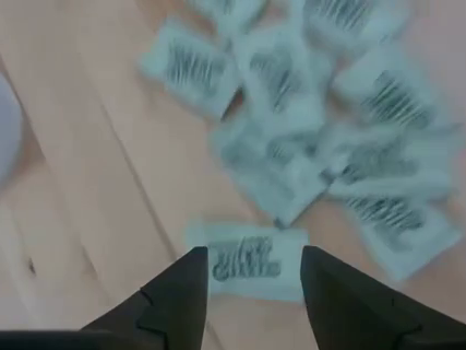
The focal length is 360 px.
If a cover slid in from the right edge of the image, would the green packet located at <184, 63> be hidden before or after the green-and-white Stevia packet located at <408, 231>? After.
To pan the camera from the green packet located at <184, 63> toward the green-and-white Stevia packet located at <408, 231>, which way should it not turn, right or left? Left.
